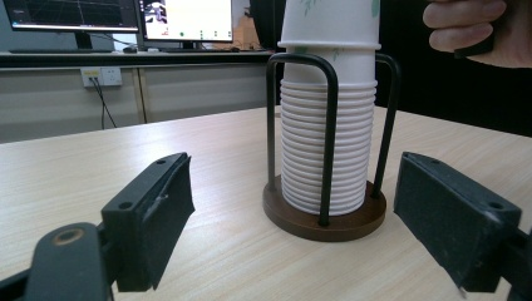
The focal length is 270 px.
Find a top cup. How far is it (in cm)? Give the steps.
Location: (324, 23)
Edges: (284, 24), (378, 24)
Size in the image = 378 - 284 = 94 px
Physical size ≈ 6.3 cm
Depth = focal length × physical size / size in the image = 270 × 6.3 / 94 = 18.1 cm
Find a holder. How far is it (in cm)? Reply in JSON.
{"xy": [343, 228], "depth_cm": 19.7}
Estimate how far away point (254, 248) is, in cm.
19.4
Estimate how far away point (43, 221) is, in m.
0.22
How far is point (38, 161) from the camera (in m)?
0.33
